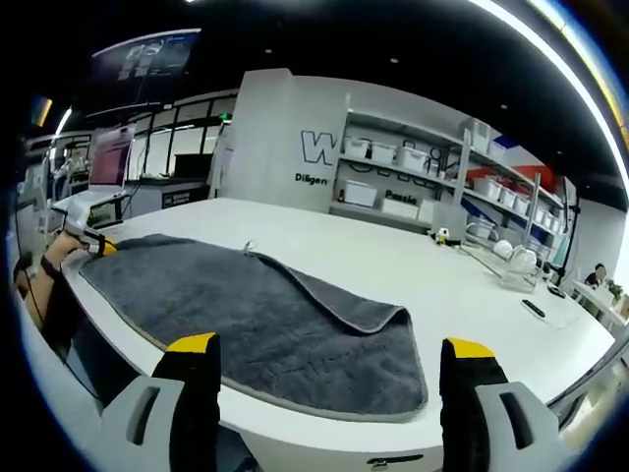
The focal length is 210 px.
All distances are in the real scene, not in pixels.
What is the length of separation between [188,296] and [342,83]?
3255 millimetres

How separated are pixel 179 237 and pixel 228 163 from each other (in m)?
2.63

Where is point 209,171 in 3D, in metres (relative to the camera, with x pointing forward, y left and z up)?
(2.426, 1.615, 1.019)

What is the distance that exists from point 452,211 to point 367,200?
1041mm

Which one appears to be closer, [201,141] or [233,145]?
[233,145]

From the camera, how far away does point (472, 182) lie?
246.7 centimetres

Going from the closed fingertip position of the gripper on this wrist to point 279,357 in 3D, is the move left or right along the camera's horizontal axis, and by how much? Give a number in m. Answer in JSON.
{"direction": "left", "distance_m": 0.068}

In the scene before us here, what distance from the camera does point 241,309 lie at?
0.959 ft

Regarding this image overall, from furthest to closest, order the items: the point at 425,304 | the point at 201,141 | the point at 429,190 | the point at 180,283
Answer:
the point at 201,141 > the point at 429,190 > the point at 425,304 > the point at 180,283

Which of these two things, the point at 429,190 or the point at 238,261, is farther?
the point at 429,190

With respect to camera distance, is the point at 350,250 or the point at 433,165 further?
the point at 433,165

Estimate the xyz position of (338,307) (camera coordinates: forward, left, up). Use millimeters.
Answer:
(349, -20, -107)

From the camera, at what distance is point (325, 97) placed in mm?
2464

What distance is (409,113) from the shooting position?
7.867 ft

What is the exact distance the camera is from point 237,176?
107.51 inches

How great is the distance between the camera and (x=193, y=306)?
265mm

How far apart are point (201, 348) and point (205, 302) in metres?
0.24

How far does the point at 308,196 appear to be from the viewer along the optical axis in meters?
2.90

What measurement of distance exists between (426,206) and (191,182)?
3.02 metres

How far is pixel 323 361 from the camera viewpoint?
0.748 feet

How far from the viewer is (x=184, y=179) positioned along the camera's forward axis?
2229mm

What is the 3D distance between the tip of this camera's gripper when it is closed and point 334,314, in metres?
0.21

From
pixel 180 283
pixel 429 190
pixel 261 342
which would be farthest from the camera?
pixel 429 190

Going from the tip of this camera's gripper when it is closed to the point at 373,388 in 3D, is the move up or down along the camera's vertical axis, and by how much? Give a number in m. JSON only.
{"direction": "down", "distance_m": 0.108}

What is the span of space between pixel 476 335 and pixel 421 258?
45.3 centimetres

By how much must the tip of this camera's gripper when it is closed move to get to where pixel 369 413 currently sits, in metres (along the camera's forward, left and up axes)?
(0.035, -0.033, -0.121)

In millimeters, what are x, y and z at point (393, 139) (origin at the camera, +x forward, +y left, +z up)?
(2537, -932, 1482)
